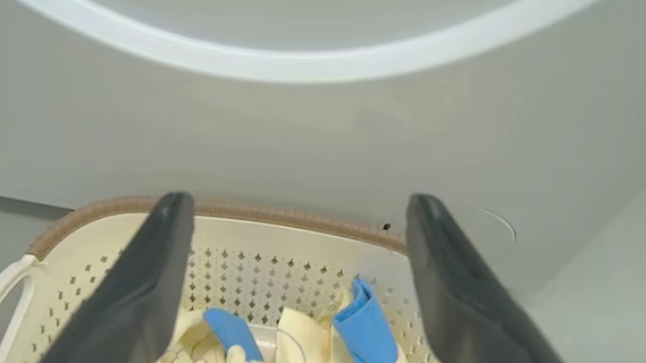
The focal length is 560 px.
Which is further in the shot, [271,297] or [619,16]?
[271,297]

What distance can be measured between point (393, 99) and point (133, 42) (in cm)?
16.0

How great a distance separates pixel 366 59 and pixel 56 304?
265mm

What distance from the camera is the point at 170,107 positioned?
36.0 centimetres

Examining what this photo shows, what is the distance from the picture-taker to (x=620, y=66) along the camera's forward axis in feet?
1.016

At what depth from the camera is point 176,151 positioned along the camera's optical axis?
400mm

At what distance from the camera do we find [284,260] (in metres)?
0.406

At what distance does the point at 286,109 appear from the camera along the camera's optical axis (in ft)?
1.163

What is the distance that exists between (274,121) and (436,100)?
0.343ft

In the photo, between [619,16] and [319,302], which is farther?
[319,302]

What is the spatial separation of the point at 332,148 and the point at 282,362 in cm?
15.6

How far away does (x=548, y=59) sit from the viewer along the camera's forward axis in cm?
30.9

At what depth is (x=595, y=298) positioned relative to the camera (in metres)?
0.547

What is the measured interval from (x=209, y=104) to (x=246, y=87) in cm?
3.2

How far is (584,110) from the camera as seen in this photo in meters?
0.341

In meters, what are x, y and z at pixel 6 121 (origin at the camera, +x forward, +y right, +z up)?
(0.386, -0.226, 0.042)

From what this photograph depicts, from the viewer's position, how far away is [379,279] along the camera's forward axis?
0.406 metres

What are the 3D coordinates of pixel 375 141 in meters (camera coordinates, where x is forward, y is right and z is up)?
(0.376, 0.036, 0.027)

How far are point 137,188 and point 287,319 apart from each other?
15.6cm

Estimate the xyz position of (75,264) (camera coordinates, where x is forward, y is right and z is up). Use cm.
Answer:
(38.0, -16.8, -5.7)
